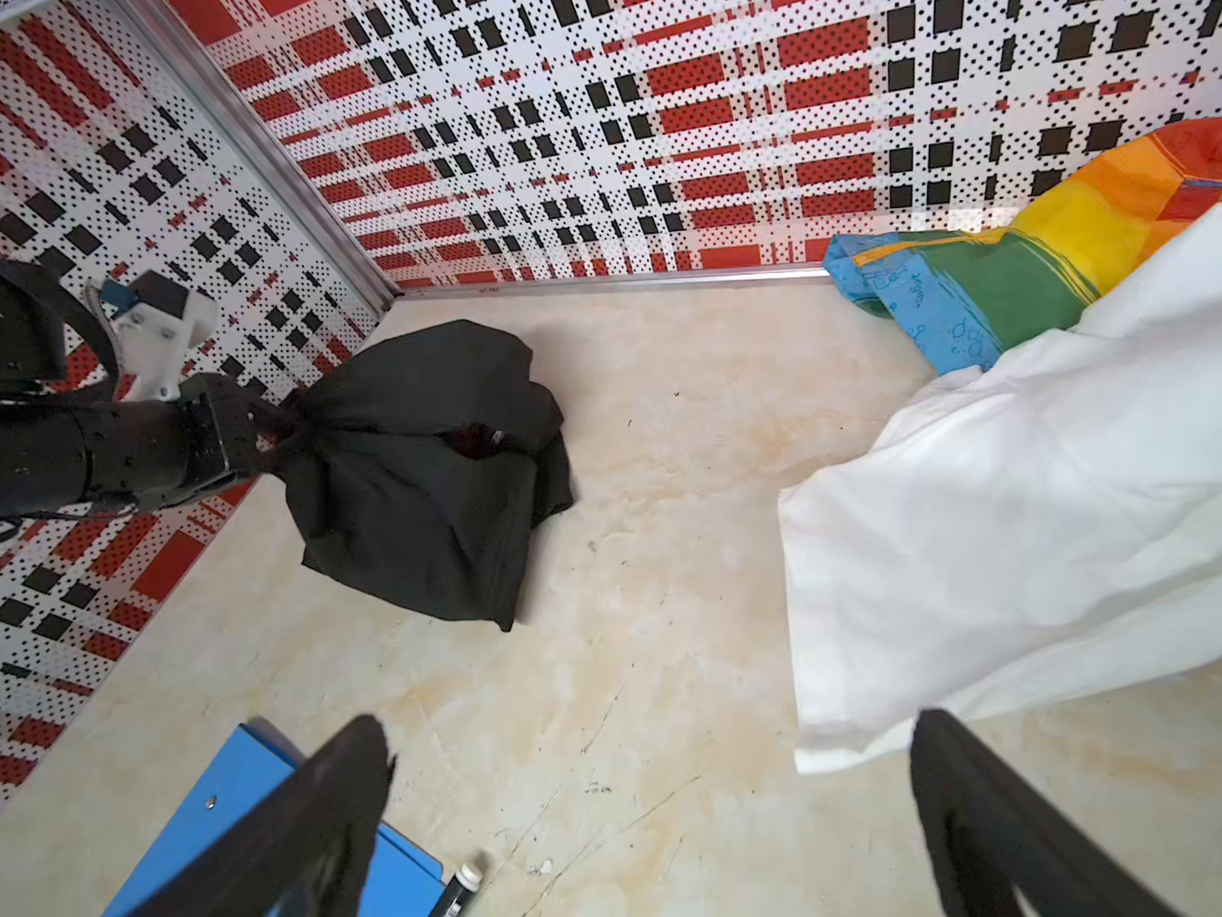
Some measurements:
Q: From this photo, how wide is the black cloth at (421, 464)?
A: 22.7 centimeters.
Q: Which is closer: the white cloth at (1110, 509), the black cloth at (421, 464)?
A: The white cloth.
